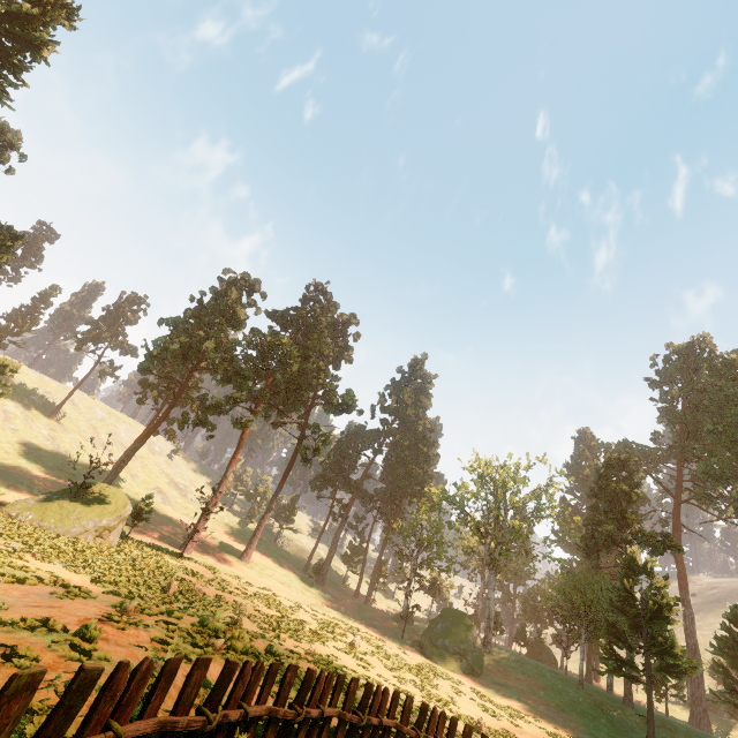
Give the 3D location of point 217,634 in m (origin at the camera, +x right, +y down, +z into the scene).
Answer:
(-4.27, 7.48, 10.39)

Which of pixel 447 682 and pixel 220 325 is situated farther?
pixel 220 325

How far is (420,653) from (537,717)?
11753 mm

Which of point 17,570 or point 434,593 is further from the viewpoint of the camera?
point 434,593

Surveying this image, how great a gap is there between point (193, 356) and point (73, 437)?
34.8 meters

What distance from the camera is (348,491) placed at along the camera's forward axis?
199 feet

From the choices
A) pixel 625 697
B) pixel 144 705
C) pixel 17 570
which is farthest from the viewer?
pixel 625 697

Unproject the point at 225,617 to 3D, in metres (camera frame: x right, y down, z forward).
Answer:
(-7.70, 13.32, 19.78)

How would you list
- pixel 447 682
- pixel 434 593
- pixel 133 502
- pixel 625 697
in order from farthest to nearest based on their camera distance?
pixel 434 593
pixel 133 502
pixel 625 697
pixel 447 682

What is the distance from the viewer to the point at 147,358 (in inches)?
1432

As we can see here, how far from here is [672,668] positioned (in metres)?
30.4

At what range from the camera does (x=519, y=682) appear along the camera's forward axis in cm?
3481

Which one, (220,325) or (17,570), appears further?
(220,325)

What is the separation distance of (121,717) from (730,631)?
54.4 meters

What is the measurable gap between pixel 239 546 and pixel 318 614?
22940 millimetres

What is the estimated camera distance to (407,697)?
9.73 meters

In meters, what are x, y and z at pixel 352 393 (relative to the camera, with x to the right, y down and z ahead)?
(-2.22, 3.29, 48.97)

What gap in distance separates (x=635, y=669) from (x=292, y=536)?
57.3 m

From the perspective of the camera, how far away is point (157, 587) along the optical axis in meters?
19.8

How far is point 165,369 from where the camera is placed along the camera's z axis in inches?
1941

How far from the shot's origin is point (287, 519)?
6575cm

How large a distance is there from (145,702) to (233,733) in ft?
7.35

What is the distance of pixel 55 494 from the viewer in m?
25.0
